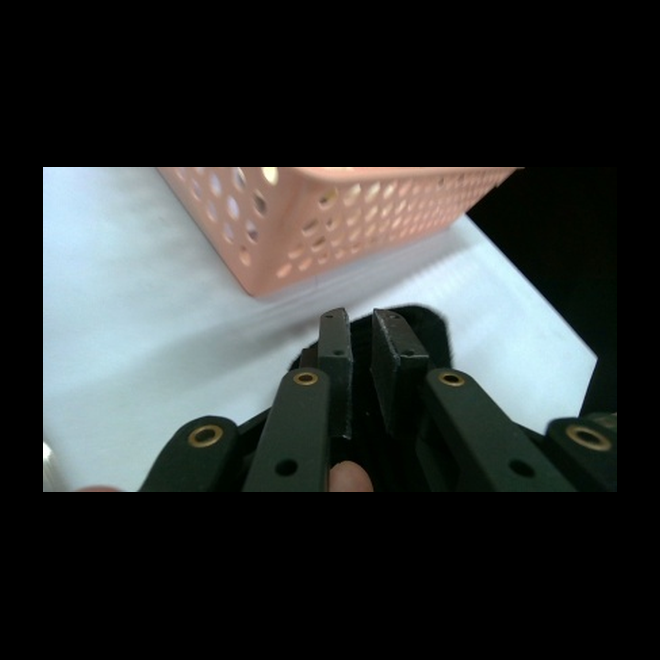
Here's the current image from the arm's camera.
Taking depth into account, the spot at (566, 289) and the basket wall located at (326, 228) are 42 centimeters apart.
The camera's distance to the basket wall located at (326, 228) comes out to 14 centimeters.
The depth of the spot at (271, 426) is 6 centimeters.
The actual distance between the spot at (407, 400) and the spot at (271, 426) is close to 4 centimeters.
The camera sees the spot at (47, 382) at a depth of 10 centimeters.
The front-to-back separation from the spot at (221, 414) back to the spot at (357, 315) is 7 centimeters.
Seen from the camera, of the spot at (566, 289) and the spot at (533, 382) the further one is the spot at (566, 289).
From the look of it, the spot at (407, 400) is 8 centimeters from the camera.
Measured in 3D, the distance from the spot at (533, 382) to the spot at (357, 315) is 17 centimeters.
